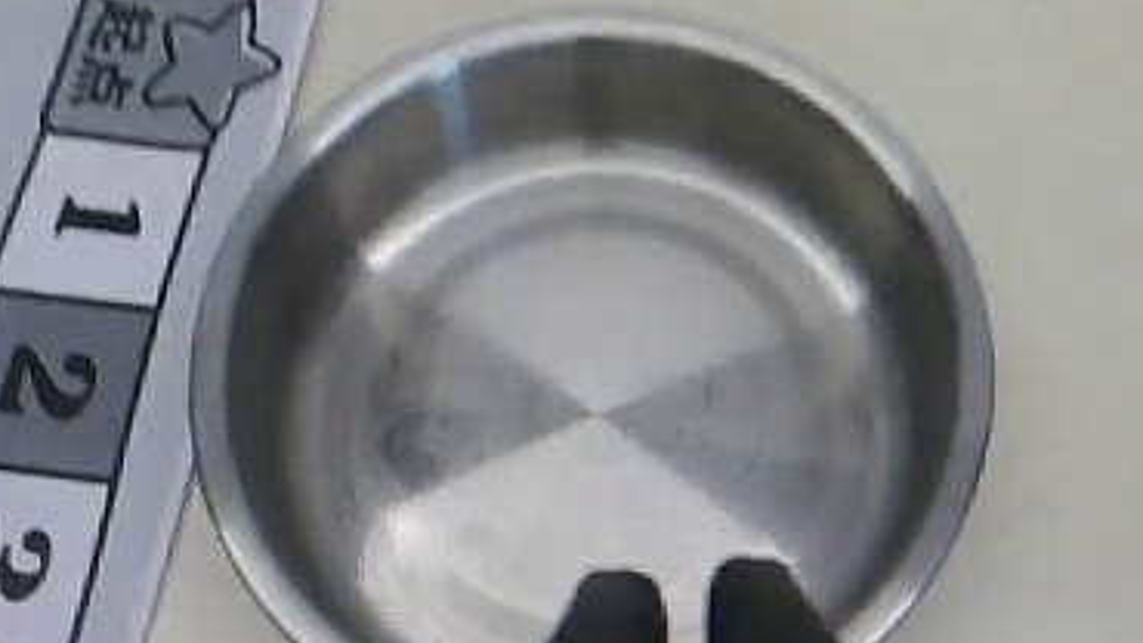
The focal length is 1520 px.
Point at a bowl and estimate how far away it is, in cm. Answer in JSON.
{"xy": [597, 292], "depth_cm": 39.4}
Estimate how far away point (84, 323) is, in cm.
39.2
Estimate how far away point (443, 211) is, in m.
0.401
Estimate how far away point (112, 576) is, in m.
0.365
